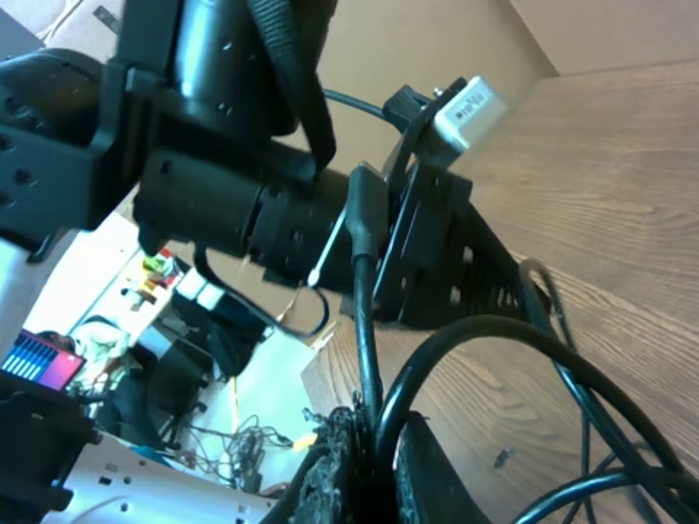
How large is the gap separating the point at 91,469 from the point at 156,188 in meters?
0.25

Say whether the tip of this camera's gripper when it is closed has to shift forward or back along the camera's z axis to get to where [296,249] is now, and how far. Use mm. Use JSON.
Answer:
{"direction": "forward", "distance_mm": 114}

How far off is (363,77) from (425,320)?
782 mm

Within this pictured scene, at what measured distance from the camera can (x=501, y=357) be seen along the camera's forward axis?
59.3 cm

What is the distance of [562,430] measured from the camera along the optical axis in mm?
466

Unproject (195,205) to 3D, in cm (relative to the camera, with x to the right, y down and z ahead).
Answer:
(-6.3, -2.3, 20.3)

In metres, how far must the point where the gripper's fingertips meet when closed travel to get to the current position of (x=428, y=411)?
0.58

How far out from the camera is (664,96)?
0.64 meters

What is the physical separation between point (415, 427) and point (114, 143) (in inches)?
6.53

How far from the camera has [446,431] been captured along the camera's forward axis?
0.59 m

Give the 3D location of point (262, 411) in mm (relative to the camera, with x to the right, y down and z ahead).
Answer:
(-577, 1012, 3266)

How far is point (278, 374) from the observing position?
343.6cm

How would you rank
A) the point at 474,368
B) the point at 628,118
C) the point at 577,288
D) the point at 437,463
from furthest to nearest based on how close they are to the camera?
the point at 628,118 > the point at 474,368 > the point at 577,288 > the point at 437,463

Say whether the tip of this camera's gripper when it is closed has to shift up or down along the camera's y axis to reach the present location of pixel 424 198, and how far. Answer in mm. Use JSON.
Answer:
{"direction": "up", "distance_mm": 60}

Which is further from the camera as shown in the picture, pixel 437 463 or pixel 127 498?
pixel 127 498

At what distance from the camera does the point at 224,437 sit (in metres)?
3.46

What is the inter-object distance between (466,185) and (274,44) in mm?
95

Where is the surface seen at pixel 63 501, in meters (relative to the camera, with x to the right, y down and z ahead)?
(-0.185, 0.156, 0.323)

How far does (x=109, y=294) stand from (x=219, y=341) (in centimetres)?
94.3

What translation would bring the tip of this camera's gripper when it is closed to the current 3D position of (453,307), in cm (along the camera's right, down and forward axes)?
(4.1, -1.3, 12.5)

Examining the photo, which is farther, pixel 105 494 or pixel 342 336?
pixel 342 336

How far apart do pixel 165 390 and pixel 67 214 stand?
13.606ft

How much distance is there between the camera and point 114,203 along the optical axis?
20.4cm

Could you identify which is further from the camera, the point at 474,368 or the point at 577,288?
the point at 474,368

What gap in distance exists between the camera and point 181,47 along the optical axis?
0.18 metres

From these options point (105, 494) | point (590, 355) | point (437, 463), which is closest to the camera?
point (437, 463)

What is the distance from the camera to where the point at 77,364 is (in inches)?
110.26
